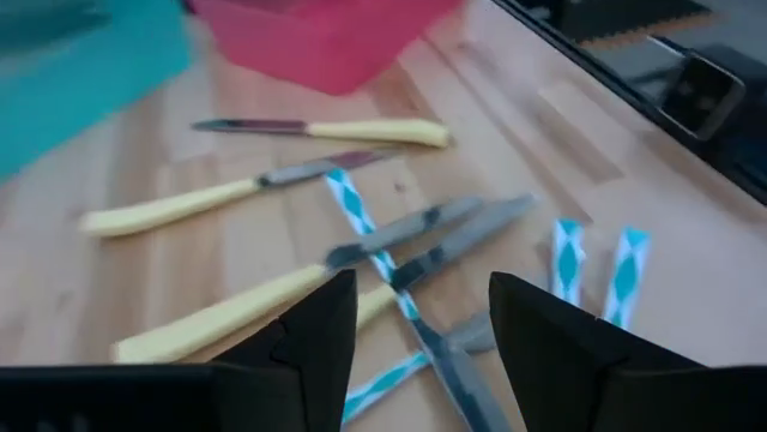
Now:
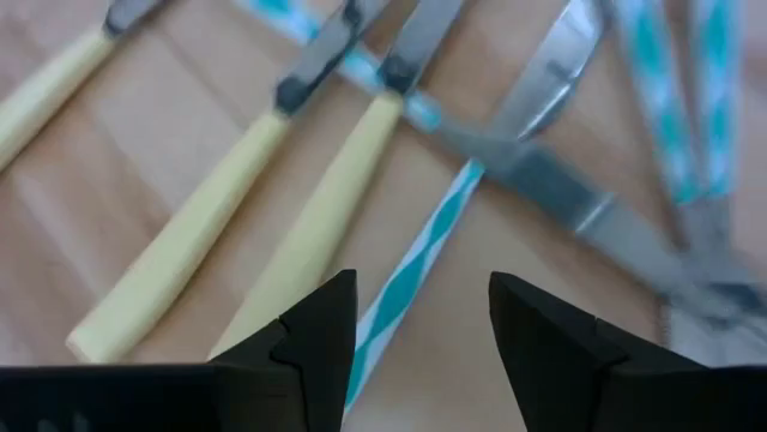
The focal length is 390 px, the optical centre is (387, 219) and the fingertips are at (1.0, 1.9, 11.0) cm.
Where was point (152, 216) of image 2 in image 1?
[214, 294]
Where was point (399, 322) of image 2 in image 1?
out of view
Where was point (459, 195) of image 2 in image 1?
[405, 369]
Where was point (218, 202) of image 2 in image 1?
[263, 300]
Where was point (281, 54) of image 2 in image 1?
[342, 235]
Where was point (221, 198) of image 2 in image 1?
[266, 299]
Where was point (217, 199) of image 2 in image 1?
[263, 299]
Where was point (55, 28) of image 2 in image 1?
[233, 170]
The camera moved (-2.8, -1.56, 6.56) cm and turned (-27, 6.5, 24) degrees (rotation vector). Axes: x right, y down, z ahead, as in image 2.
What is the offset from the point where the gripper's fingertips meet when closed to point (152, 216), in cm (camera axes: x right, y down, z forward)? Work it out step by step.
Same point in image 1: (214, 294)
Lens distortion: small
Without the rotation = (214, 294) rotated by (27, -6.5, -24) degrees = (172, 188)
Shift in y = 188 - 216 = -28 px
Pixels from centre = 188 - 219 = -31 px
Depth = (focal length × move down - pixels from centre × move ahead) / shift = (390 × (-1.56) - (-31) × 6.56) / (-28) = (-608.4 - (-203.36)) / (-28) = -405.04 / (-28) = 14.5 cm
Right of the camera = (x - centre x) × depth / focal length = (152 - 387) × 14.5 / 390 = -8.7 cm
Down from the camera = (y - centre y) × depth / focal length = (216 - 219) × 14.5 / 390 = -0.1 cm
From the fingertips = (right, down, depth) - fingertips = (-8.7, -0.1, 14.5) - (1.0, 1.9, 11.0) = (-9.7, -2.0, 3.5) cm
Between the fingers? no
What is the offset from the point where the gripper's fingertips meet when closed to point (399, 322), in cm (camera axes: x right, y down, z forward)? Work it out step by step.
Same point in image 1: out of view, so can't triangulate
Estimated depth ≈ 12.4 cm
Right of the camera = (x - centre x) × depth / focal length = (399 - 387) × 12.4 / 390 = 0.4 cm
Down from the camera = (y - centre y) × depth / focal length = (322 - 219) × 12.4 / 390 = 3.3 cm
From the fingertips = (right, down, depth) - fingertips = (0.4, 3.3, 12.4) - (1.0, 1.9, 11.0) = (-0.6, 1.4, 1.4) cm
Between the fingers? maybe
